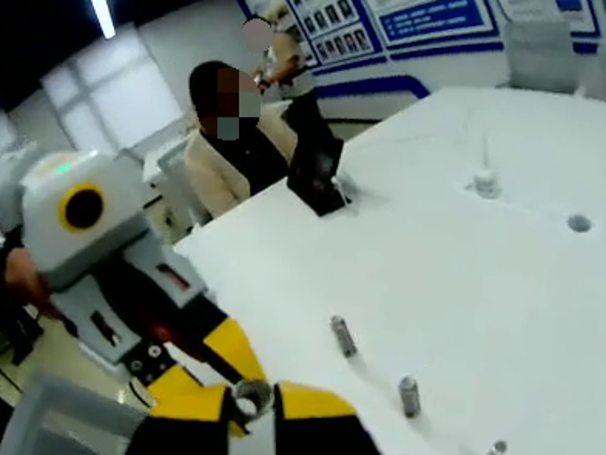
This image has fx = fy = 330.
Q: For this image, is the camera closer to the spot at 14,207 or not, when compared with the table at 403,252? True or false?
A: true
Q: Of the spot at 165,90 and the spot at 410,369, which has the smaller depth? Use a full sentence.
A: Of the spot at 165,90 and the spot at 410,369, the lower depth value goes to the spot at 410,369.
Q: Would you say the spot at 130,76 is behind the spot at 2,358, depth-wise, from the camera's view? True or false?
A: true
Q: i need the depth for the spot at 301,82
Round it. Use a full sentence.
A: The camera sees the spot at 301,82 at a depth of 2.4 m.
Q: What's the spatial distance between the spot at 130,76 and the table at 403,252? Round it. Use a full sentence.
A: A string stretched from the spot at 130,76 to the table at 403,252 would measure 4.6 m.
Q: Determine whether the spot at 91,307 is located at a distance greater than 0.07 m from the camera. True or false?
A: true
